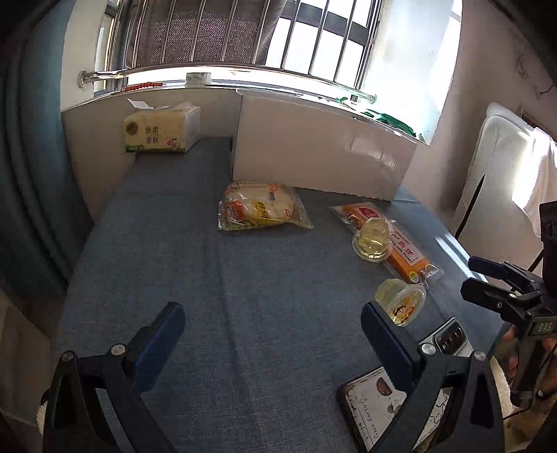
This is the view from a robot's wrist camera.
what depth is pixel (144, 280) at I'd estimate 14.6 cm.
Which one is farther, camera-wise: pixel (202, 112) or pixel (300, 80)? That would be pixel (300, 80).
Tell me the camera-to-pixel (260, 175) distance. 28.4 cm from the camera.
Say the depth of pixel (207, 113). Around 40.4 cm.
